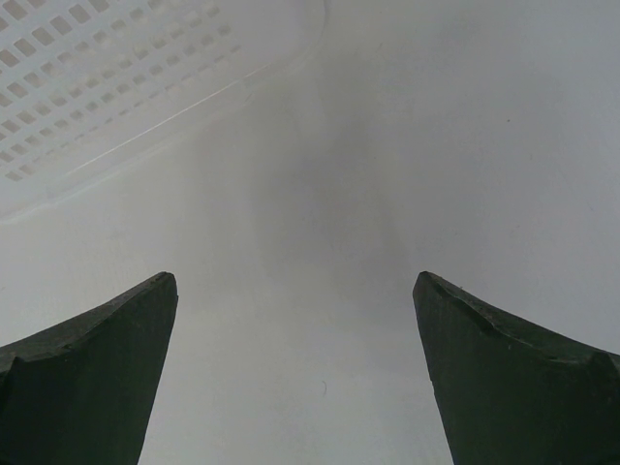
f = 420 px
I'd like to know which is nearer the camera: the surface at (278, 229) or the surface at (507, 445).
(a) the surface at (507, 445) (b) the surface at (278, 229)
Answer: (a)
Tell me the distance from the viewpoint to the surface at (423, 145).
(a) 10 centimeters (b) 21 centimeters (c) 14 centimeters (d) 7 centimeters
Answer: (b)
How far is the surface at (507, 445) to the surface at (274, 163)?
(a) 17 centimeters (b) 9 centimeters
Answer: (a)
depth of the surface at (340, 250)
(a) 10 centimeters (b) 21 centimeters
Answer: (b)
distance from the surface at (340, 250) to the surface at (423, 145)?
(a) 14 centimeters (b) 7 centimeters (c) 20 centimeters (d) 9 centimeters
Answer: (b)
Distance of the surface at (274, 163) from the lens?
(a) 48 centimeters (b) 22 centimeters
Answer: (b)
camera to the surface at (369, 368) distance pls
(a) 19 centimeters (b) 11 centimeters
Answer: (a)
